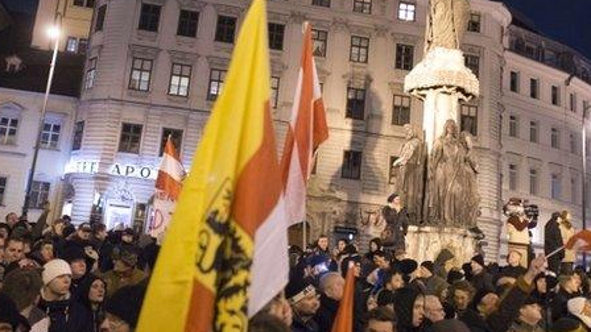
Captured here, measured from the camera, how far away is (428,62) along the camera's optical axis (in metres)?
14.2

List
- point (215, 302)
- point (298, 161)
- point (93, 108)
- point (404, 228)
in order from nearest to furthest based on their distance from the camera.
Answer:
1. point (215, 302)
2. point (298, 161)
3. point (404, 228)
4. point (93, 108)

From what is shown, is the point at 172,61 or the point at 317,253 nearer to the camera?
the point at 317,253

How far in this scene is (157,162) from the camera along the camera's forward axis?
32489 millimetres

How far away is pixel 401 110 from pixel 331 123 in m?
4.45

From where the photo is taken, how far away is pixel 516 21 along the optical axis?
157 feet

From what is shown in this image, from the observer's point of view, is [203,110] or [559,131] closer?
[203,110]

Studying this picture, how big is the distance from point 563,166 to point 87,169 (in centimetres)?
3290

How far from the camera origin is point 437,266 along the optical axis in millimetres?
10177

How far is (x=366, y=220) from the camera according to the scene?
30864 mm

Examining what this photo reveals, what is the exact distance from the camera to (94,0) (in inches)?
1611

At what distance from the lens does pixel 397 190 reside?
46.9ft

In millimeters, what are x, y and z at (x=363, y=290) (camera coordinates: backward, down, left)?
(-7587, 1564, -853)

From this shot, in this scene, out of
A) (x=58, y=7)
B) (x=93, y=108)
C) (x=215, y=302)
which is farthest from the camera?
(x=58, y=7)

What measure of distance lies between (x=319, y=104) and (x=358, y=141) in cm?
2837

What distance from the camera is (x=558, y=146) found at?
145ft

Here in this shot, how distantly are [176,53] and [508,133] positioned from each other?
23.0 meters

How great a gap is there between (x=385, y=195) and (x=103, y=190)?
50.9 feet

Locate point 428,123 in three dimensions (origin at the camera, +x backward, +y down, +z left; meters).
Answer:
(-14.22, -1.02, -3.14)

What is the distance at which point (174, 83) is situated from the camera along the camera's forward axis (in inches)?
1331

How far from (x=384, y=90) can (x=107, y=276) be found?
3022 cm

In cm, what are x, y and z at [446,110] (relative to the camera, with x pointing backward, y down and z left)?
(-1408, -132, -355)

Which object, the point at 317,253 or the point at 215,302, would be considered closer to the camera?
the point at 215,302
